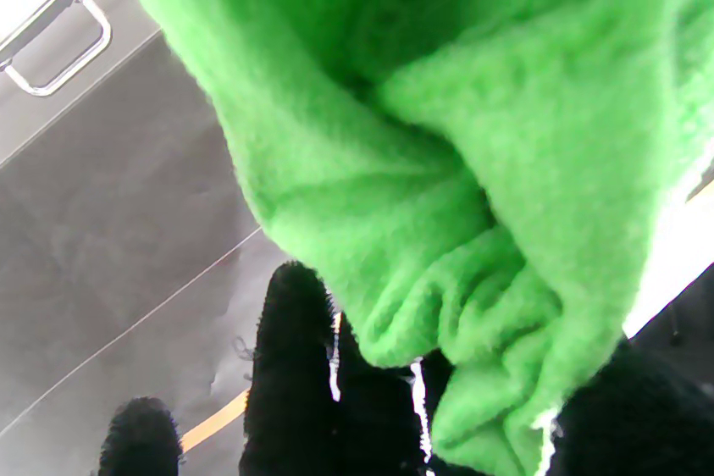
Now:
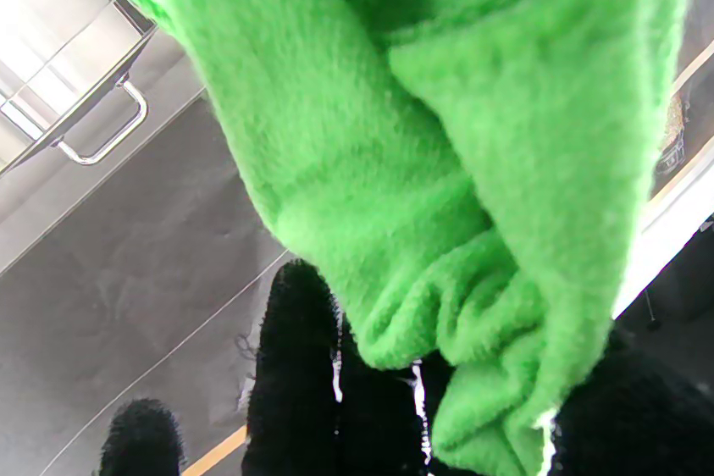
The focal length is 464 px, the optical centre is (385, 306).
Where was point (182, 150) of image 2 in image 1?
[153, 88]
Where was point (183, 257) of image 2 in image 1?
[151, 217]
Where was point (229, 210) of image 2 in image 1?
[207, 164]
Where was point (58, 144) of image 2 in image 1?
[5, 69]
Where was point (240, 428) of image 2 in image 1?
[214, 416]
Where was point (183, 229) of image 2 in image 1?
[152, 184]
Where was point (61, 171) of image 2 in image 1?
[9, 102]
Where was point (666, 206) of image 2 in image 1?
[711, 205]
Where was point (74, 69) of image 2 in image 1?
out of view
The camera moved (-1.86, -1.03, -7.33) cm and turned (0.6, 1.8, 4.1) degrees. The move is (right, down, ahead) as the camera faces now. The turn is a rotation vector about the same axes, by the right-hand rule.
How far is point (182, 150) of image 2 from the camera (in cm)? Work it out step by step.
Match in image 1: (153, 88)
Lens distortion: small
Without the rotation = (153, 88) rotated by (-0.6, -1.8, -4.1) degrees = (121, 108)
Parallax in x = 121 - 182 = -61 px
Pixels from centre = 121 - 385 = -264 px
Depth = (focal length * move right - pixels from centre * move ahead) / parallax = (464 * (-1.86) - (-264) * (-7.33)) / (-61) = (-863.04 - 1935.12) / (-61) = -2798.16 / (-61) = 45.9 cm
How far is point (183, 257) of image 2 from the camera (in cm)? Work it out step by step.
Match in image 1: (151, 217)
Lens distortion: small
Without the rotation = (151, 217) rotated by (-0.6, -1.8, -4.1) degrees = (127, 238)
Parallax in x = 127 - 183 = -56 px
Pixels from centre = 127 - 385 = -258 px
Depth = (focal length * move right - pixels from centre * move ahead) / parallax = (464 * (-1.86) - (-258) * (-7.33)) / (-56) = (-863.04 - 1891.14) / (-56) = -2754.18 / (-56) = 49.2 cm
